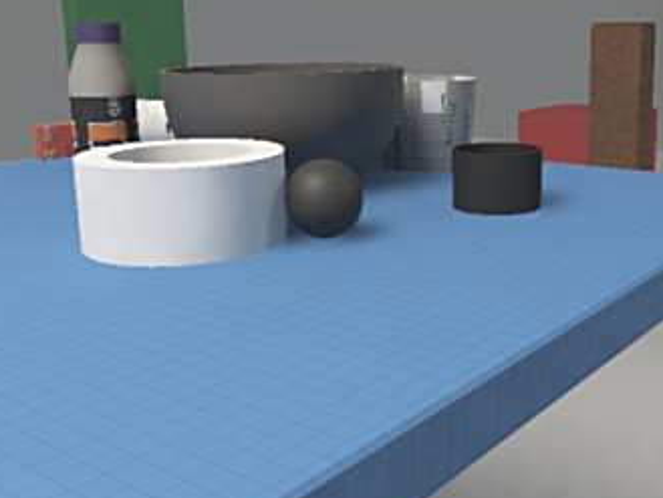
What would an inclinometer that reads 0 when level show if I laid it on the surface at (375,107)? around 82 degrees
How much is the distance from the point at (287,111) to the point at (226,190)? around 4.8 inches
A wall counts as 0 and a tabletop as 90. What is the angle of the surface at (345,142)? around 24 degrees
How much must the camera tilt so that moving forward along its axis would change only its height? around 75 degrees
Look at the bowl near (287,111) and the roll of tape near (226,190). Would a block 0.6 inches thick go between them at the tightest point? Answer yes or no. yes
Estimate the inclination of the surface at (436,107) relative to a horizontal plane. around 86 degrees
